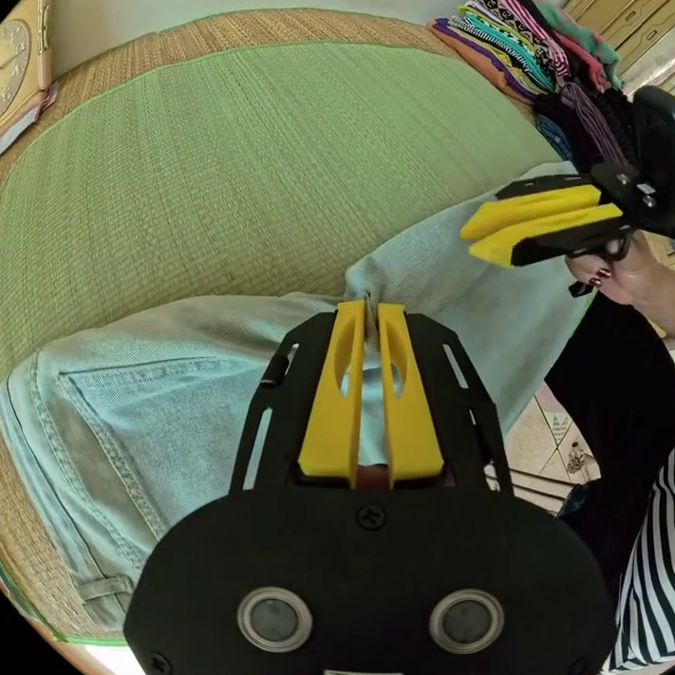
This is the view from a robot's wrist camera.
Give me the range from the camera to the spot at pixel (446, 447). 6.6 cm
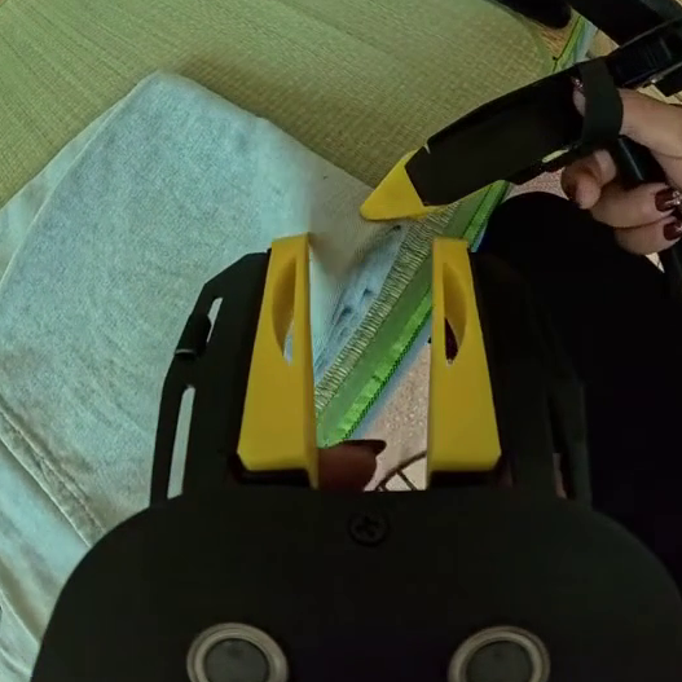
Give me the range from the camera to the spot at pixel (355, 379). 24.4 cm
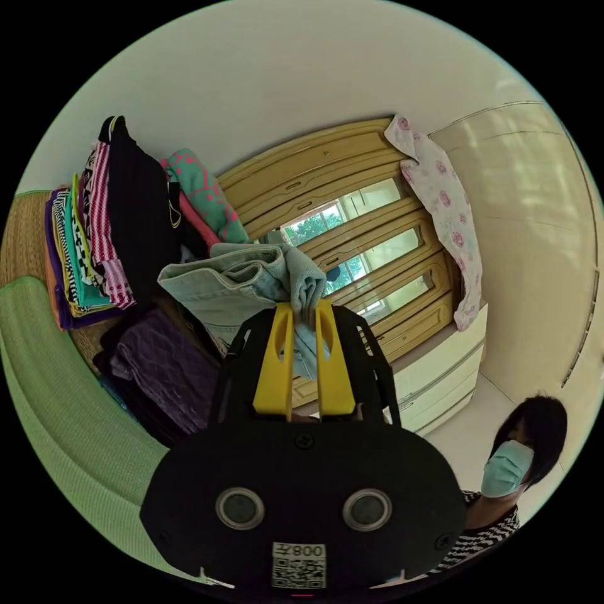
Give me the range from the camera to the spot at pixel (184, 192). 35.2 cm
